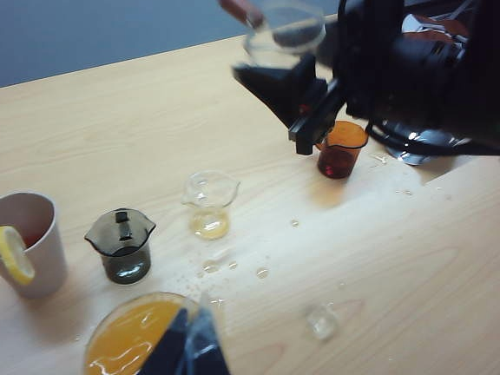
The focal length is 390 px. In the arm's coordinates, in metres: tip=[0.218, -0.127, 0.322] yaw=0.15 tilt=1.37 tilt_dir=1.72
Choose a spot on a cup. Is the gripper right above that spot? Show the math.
Cup: pixel (29, 212)
Spot straight below the gripper: below the picture
Error right in the picture ~ -0.194 m
Error up in the picture ~ 0.223 m
Picture right, in the arm's axes = (cos(yaw), sin(yaw)) = (cos(0.15), sin(0.15)) = (0.989, 0.149)
Picture up, in the arm's axes = (-sin(yaw), cos(yaw)) = (-0.149, 0.989)
Move = error right * picture right + error up * picture up = -0.194 * (0.989, 0.149) + 0.223 * (-0.149, 0.989) = (-0.225, 0.192) m
Target = tip + move = (0.218, -0.127) + (-0.225, 0.192) = (-0.007, 0.065) m
Length of the move = sqrt((-0.225)**2 + 0.192**2) = 0.296 m
Lined up (within 0.02 m)? 0.296 >= 0.02, so no
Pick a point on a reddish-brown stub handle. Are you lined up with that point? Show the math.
Reddish-brown stub handle: pixel (233, 1)
Spot straight below the gripper: below the picture
Error right in the picture ~ 0.008 m
Error up in the picture ~ 0.302 m
Picture right, in the arm's axes = (cos(yaw), sin(yaw)) = (cos(0.15), sin(0.15)) = (0.989, 0.149)
Picture up, in the arm's axes = (-sin(yaw), cos(yaw)) = (-0.149, 0.989)
Move = error right * picture right + error up * picture up = 0.008 * (0.989, 0.149) + 0.302 * (-0.149, 0.989) = (-0.037, 0.300) m
Target = tip + move = (0.218, -0.127) + (-0.037, 0.300) = (0.181, 0.173) m
Length of the move = sqrt((-0.037)**2 + 0.300**2) = 0.302 m
Lined up (within 0.02 m)? 0.302 >= 0.02, so no
